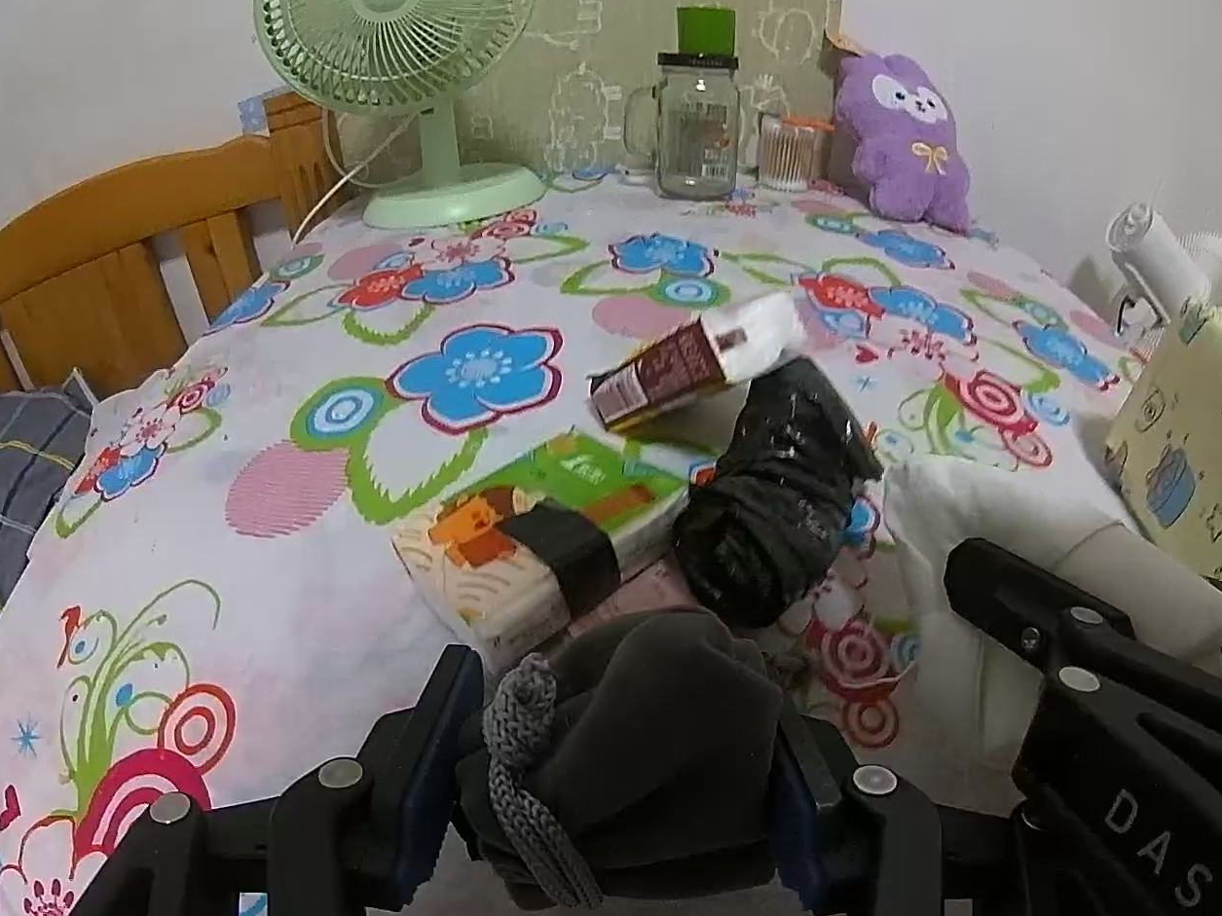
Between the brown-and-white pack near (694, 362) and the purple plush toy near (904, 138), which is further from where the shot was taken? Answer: That's the purple plush toy.
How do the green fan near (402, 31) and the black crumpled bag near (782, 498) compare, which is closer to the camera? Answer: I'd say the black crumpled bag.
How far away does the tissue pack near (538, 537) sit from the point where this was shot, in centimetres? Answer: About 15.0 cm.
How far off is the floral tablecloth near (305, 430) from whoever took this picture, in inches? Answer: I'd estimate 9.6 in.
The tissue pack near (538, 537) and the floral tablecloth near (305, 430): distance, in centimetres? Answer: Best guess: 15.6 cm.
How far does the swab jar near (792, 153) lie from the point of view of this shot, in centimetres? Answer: 50.2 cm from the camera.
